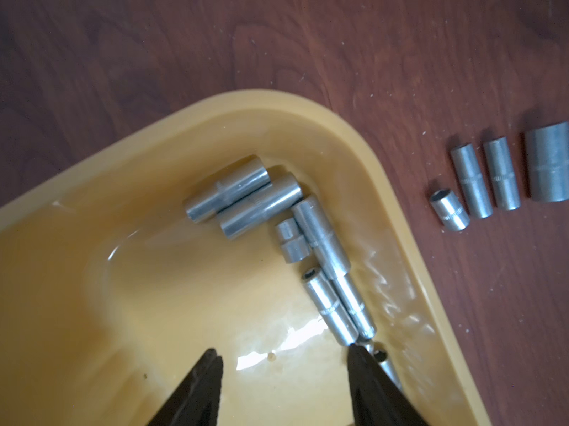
Would the fingertips move past the tub @ (264, 298) with the gripper advancing 0.03 m?
no
In the picture, do the jaws of the gripper sit to the left or to the right of the slim socket @ (330, 309)?
left
Please indicate whether the gripper jaws are to the right or left of the tub @ (264, 298) in the image.
right
